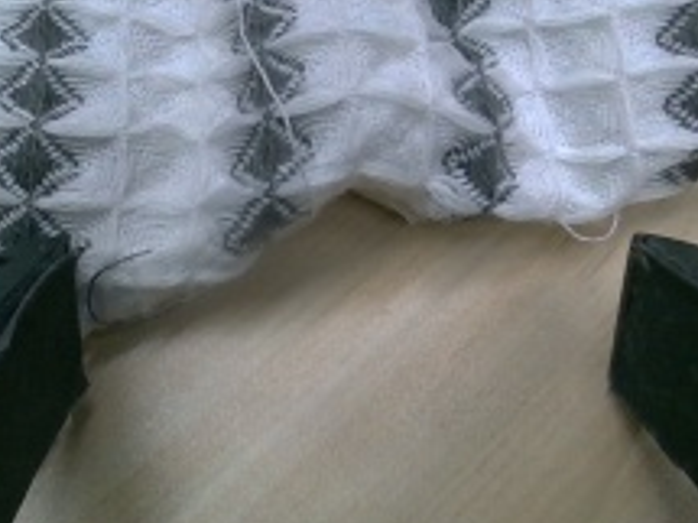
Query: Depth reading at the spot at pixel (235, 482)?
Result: 3.9 inches.
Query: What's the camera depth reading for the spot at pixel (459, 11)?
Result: 4.5 inches.
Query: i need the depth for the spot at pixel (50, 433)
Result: 3.1 inches.
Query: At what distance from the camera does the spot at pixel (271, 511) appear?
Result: 3.8 inches.
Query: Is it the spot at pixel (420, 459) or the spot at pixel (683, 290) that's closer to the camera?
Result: The spot at pixel (683, 290).
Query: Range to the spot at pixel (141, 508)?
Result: 3.8 inches.
